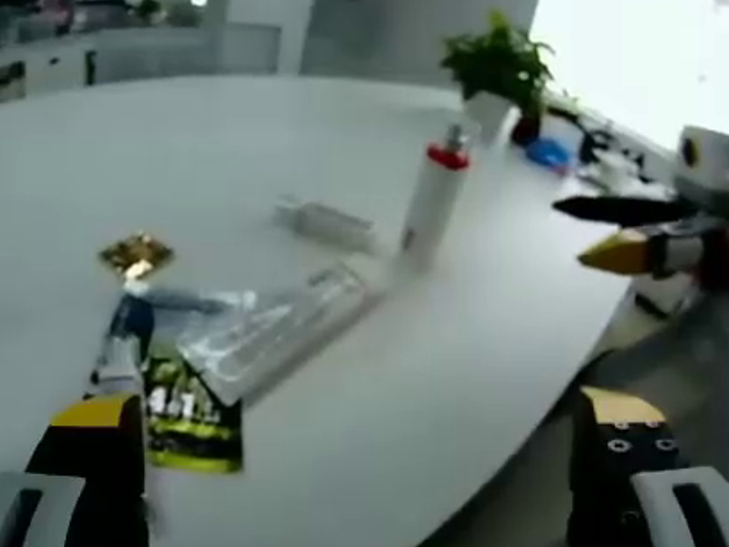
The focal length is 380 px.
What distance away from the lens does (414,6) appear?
2376mm

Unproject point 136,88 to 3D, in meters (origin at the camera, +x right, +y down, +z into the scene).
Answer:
(-0.606, -0.481, 0.782)

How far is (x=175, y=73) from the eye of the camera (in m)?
1.008

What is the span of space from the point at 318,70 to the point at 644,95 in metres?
2.892

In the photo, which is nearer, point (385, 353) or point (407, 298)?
point (385, 353)

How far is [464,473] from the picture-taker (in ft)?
0.749

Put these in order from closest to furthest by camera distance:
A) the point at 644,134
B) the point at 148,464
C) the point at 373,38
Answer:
1. the point at 148,464
2. the point at 644,134
3. the point at 373,38

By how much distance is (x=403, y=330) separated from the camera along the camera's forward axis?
0.329m

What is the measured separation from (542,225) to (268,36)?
1.850m

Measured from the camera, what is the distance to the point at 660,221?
253 millimetres

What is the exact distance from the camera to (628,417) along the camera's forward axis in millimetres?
84

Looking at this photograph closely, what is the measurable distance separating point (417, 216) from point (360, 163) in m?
0.279

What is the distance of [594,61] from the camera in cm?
171.8

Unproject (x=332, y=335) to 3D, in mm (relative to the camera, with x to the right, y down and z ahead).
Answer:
(-26, 51, 306)

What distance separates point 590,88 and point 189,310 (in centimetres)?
244.3

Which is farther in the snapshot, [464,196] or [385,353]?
[464,196]

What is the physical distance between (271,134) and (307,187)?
8.60 inches

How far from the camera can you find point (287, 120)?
729 mm

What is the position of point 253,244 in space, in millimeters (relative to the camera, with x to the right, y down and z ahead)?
(-113, -28, 377)

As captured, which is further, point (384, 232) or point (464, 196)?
point (464, 196)

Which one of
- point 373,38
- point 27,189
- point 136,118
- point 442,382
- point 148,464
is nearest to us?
point 148,464

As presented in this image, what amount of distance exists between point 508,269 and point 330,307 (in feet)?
0.851

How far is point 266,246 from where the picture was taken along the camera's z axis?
14.95 inches
